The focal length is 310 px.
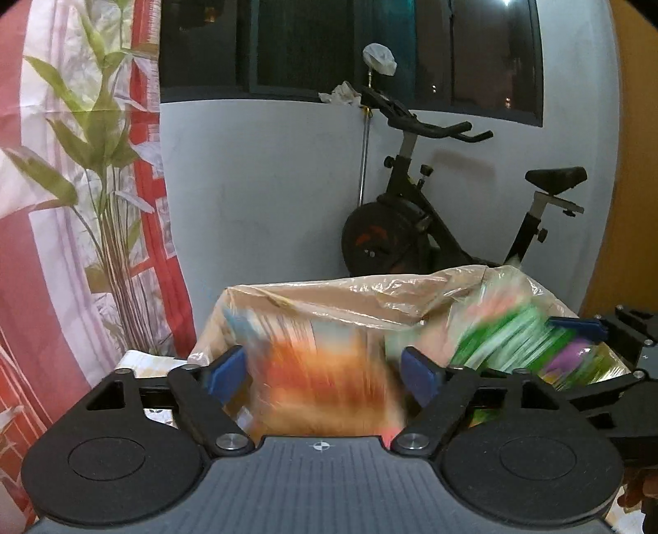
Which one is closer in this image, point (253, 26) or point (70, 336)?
point (70, 336)

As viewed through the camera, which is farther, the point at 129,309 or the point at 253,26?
the point at 253,26

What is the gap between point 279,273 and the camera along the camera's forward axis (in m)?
1.374

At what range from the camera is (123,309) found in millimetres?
505

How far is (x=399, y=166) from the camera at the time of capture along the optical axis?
3.907 ft

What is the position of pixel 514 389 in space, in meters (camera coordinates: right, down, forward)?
(0.059, 0.034, 0.076)

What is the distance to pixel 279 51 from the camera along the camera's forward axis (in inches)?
44.64

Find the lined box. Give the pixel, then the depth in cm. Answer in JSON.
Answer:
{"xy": [329, 296], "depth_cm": 26.3}

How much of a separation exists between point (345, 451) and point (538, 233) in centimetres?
116.4

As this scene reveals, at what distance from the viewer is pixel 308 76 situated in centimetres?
128.4

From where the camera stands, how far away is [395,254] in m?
1.319

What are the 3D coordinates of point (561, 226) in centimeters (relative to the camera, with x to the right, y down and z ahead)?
(98.8, -21.7, 97.2)

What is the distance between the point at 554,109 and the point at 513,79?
0.829 feet

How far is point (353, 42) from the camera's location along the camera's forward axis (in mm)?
1371

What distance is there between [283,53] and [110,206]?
3.916 feet

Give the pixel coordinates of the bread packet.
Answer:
[329, 390]

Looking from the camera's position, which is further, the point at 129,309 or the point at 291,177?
the point at 291,177

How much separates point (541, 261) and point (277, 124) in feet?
4.124

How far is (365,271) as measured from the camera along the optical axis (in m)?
1.472
